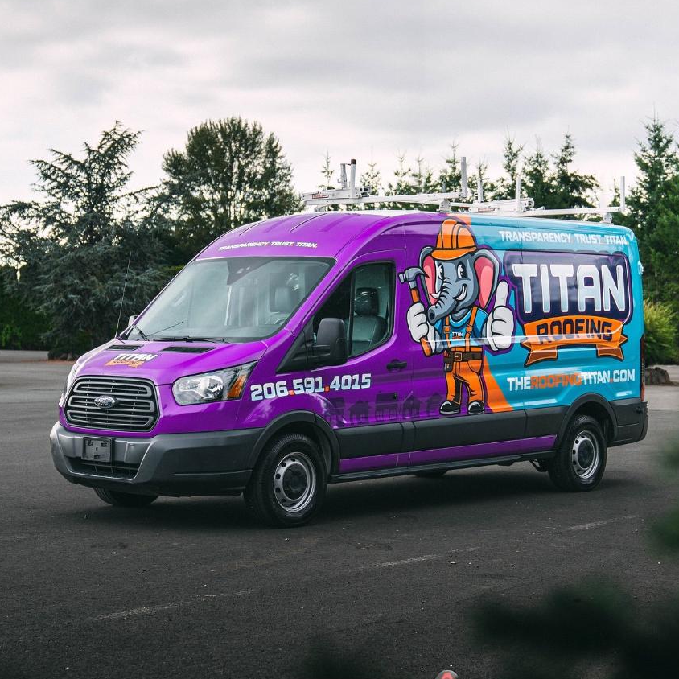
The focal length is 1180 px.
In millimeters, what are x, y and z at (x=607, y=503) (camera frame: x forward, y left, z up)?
(10330, -2359, -1439)

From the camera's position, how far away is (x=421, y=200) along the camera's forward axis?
457 inches

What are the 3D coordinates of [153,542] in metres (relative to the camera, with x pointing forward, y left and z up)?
(8.32, 1.31, -1.43)

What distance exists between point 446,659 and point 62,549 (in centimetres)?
362

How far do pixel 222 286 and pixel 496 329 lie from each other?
2.53 meters

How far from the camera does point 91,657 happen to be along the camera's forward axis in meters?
5.22

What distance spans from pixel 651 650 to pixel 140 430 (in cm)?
776

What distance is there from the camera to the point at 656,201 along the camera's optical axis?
3939 centimetres

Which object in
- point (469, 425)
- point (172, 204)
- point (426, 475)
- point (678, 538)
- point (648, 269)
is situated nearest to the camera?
point (678, 538)

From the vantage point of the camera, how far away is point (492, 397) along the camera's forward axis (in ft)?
34.2

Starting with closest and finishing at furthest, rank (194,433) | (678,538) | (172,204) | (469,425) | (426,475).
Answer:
(678,538) → (194,433) → (469,425) → (426,475) → (172,204)

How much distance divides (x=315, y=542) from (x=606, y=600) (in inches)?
285

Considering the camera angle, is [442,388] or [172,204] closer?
[442,388]

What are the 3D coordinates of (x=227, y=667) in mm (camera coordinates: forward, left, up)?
(5082, 484, -1413)

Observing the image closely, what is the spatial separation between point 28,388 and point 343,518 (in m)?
17.9

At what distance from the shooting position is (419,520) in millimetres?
9436

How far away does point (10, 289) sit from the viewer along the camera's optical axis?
44514 mm

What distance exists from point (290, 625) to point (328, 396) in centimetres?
343

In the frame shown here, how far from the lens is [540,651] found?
117 centimetres

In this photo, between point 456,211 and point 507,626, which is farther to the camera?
point 456,211

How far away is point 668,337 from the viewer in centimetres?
3046

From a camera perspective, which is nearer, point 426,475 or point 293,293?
point 293,293

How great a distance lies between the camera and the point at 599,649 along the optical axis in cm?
118
